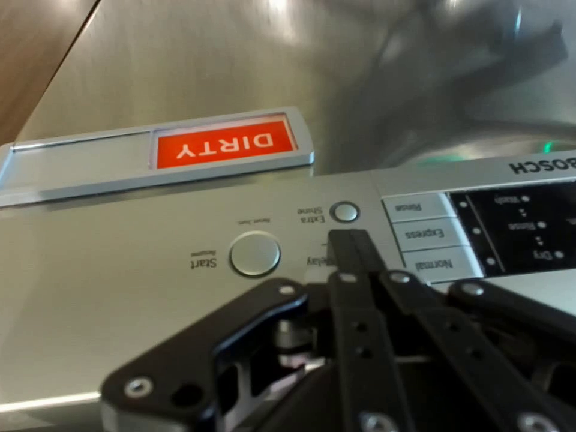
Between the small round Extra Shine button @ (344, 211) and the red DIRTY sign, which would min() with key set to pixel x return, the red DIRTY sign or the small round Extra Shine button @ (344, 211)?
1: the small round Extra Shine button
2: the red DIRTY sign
2
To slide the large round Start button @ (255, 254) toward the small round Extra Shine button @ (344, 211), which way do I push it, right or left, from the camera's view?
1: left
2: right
2
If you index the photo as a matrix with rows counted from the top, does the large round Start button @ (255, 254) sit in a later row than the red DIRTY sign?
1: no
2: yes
2
